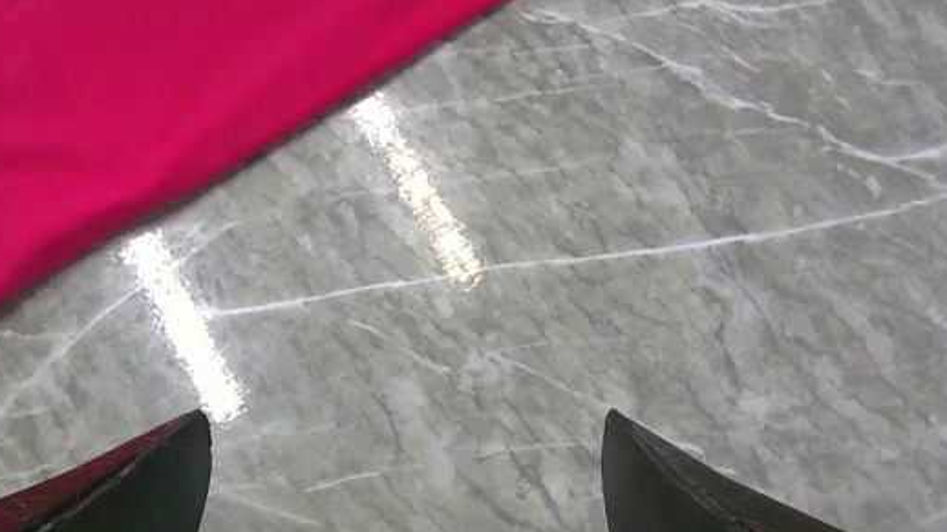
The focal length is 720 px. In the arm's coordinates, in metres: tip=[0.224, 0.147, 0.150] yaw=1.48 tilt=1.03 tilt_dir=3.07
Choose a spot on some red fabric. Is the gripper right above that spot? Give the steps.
Red fabric: pixel (44, 72)
Going straight down, the gripper lands at: (430, 442)
Offset right in the picture ≈ -0.166 m
Offset up in the picture ≈ 0.159 m
Picture right, in the arm's axes = (cos(yaw), sin(yaw)) = (cos(1.48), sin(1.48)) = (0.091, 0.996)
Picture up, in the arm's axes = (-sin(yaw), cos(yaw)) = (-0.996, 0.091)
Move = offset right × picture right + offset up × picture up = -0.166 × (0.091, 0.996) + 0.159 × (-0.996, 0.091) = (-0.173, -0.151) m
New position = tip + move = (0.224, 0.147) + (-0.173, -0.151) = (0.051, -0.004) m
Distance to move = √((-0.173)² + (-0.151)²) = 0.230 m
Lined up (within 0.02 m)? 0.230 ≥ 0.02, so no
